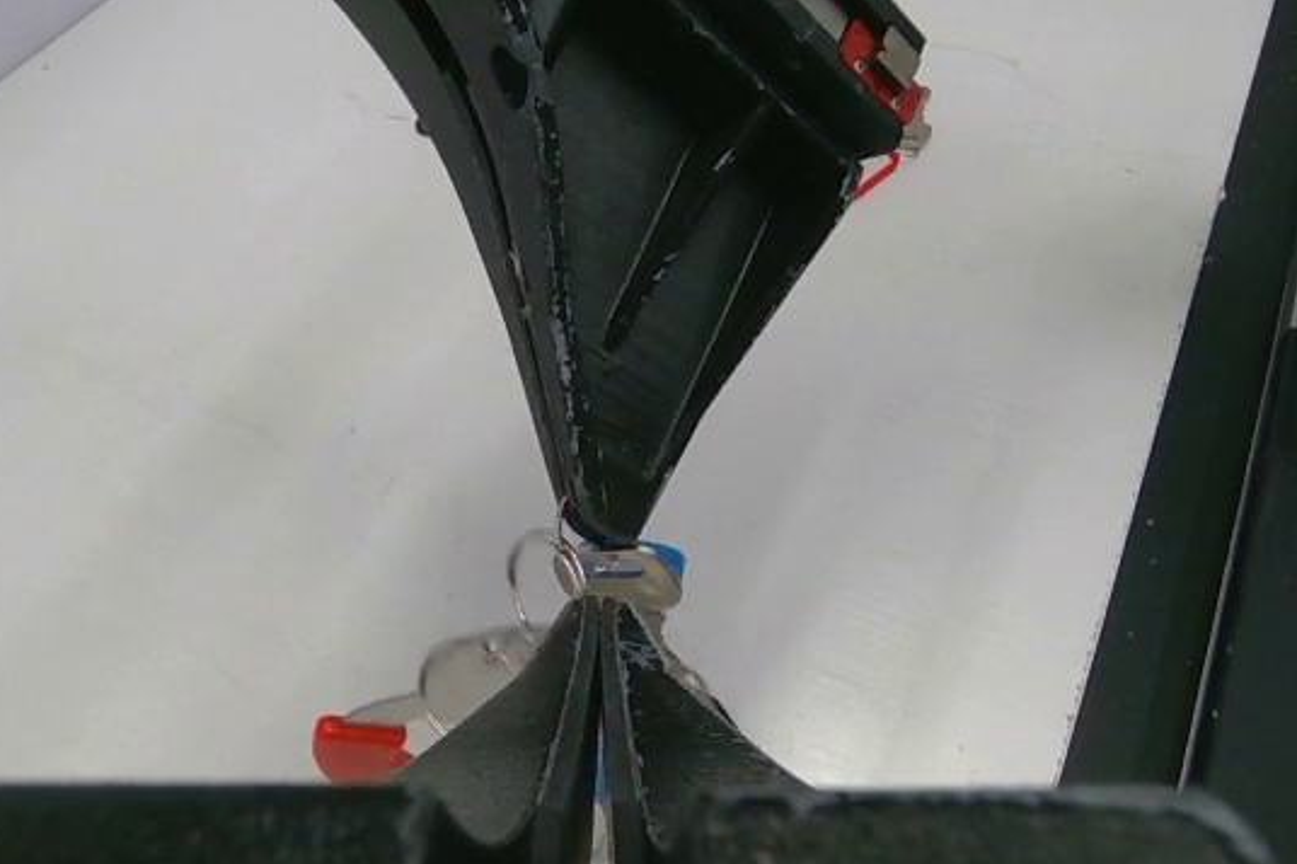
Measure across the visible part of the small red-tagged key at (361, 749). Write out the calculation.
Physical size ≈ 2.0 cm
Edge pixels: (313, 749), (405, 749)
Apparent size = 405 - 313 = 92 px
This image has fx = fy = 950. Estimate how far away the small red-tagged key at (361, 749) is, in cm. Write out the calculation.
Depth = focal length × physical size / apparent size = 950 × 2.0 / 92 = 20.7 cm
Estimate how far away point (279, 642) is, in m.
0.35
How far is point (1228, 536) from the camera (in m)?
0.34
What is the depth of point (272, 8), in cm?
61.9
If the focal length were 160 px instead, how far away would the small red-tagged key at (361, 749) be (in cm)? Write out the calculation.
Depth = focal length × physical size / apparent size = 160 × 2.0 / 92 = 3.5 cm
